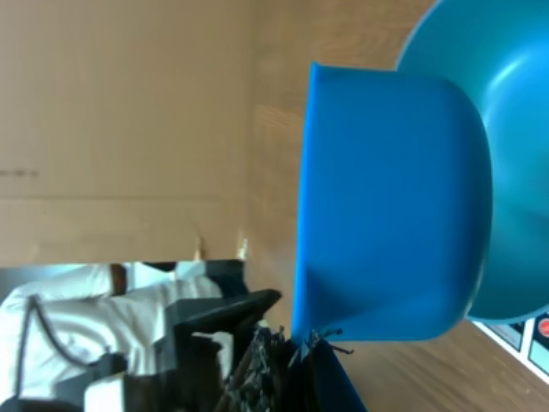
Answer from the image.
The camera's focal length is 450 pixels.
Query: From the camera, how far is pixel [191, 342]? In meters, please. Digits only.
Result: 0.348
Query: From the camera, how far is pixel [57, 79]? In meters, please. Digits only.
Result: 0.927
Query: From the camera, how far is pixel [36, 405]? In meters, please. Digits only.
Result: 0.306
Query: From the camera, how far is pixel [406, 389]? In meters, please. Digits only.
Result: 0.434
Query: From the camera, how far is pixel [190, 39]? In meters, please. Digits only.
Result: 0.980
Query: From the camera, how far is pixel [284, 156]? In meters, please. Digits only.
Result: 0.777
